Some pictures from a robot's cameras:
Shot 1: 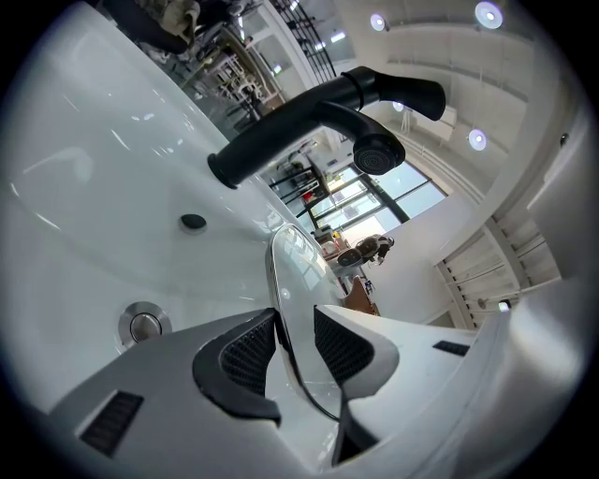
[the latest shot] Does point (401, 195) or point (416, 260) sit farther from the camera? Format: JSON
{"result": "point (401, 195)"}
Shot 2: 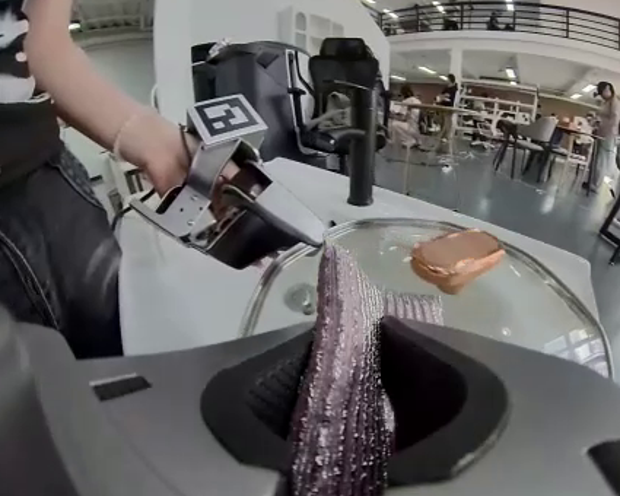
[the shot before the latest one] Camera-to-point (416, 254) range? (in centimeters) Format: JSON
{"result_cm": 284}
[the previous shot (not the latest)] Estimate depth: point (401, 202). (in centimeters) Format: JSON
{"result_cm": 379}
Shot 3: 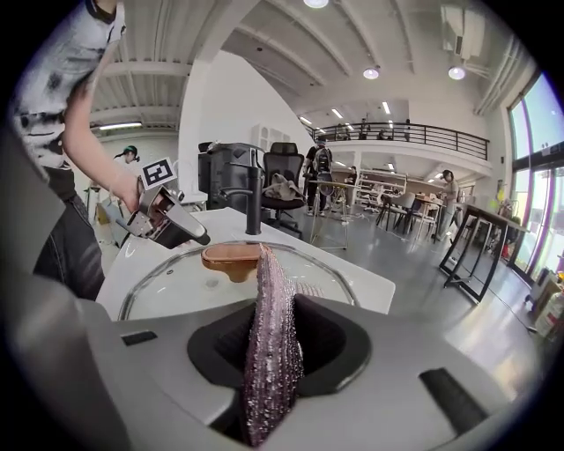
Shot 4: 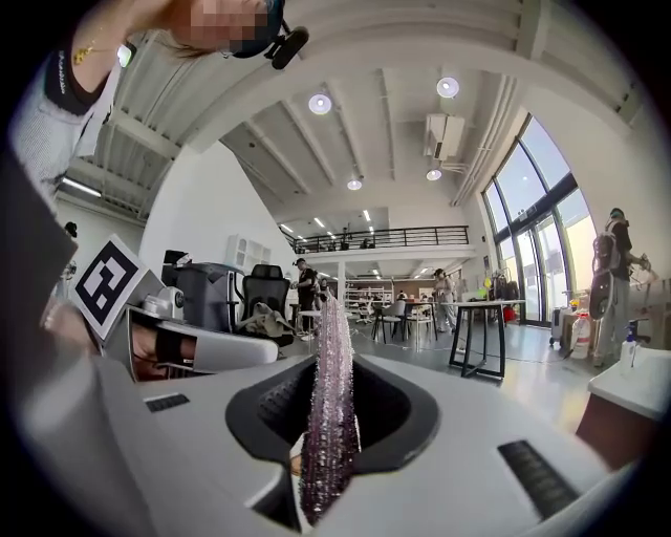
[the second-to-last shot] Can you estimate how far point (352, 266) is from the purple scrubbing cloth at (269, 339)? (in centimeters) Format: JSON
{"result_cm": 21}
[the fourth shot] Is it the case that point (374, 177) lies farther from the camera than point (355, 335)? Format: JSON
{"result": true}
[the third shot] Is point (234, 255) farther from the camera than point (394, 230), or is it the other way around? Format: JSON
{"result": "point (394, 230)"}
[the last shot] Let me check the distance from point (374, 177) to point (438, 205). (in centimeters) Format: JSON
{"result_cm": 301}
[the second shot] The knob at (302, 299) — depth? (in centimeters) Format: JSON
{"result_cm": 20}
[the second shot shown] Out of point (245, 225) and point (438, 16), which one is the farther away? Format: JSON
{"result": "point (438, 16)"}
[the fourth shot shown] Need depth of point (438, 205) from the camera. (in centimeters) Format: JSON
{"result_cm": 568}
